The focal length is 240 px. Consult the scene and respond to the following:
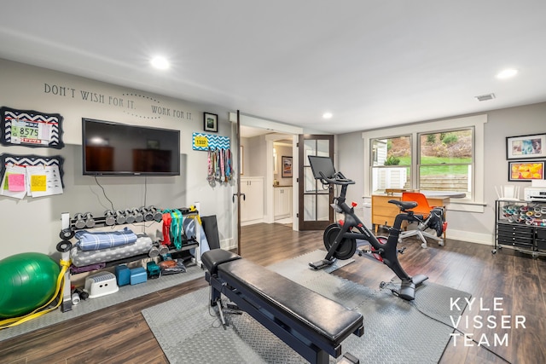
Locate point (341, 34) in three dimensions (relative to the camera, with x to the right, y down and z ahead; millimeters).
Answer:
(532, -1143, 1894)

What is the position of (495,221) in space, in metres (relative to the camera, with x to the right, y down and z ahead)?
(3.53, 0.62, 3.88)

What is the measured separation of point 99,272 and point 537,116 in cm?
637

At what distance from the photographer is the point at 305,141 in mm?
5477

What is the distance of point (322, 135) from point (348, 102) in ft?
6.07

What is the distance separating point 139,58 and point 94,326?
233cm

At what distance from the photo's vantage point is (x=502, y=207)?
153 inches

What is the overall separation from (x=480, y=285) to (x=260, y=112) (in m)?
3.71

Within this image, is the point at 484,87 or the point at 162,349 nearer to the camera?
the point at 162,349

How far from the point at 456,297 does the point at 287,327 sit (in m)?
2.00

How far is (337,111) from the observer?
4.12 meters

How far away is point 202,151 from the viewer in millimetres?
3672

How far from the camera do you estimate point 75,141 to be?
103 inches

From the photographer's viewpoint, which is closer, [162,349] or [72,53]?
[162,349]

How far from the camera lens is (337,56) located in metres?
2.24

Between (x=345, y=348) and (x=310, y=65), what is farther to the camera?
(x=310, y=65)

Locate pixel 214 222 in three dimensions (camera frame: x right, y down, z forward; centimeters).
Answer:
(-88, 60, 367)

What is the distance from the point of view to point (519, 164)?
12.6 ft

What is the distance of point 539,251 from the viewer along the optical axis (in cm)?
338

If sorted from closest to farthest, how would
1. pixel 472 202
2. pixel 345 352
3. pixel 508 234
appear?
pixel 345 352 < pixel 508 234 < pixel 472 202

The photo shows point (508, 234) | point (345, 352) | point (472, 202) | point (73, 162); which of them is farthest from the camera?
point (472, 202)

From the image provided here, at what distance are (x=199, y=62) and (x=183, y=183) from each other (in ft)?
5.59

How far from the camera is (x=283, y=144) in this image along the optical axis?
276 inches
